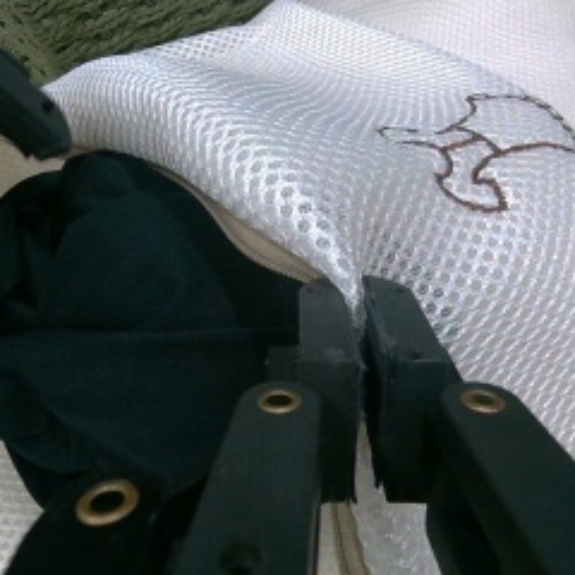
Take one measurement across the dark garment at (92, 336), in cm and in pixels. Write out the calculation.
Physical size ≈ 7.0 cm
Edges: (5, 442), (200, 206)
Size in the image = √((200 − 5)² + (442 − 206)²) = 306 px
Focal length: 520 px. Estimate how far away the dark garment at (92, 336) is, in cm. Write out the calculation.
Depth = focal length × physical size ÷ size in the image = 520 × 7.0 ÷ 306 = 11.9 cm
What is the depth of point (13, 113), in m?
0.142
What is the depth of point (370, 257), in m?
0.128
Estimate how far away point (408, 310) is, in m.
0.091
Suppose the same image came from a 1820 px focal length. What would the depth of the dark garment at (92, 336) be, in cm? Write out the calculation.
Depth = focal length × physical size ÷ size in the image = 1820 × 7.0 ÷ 306 = 41.6 cm
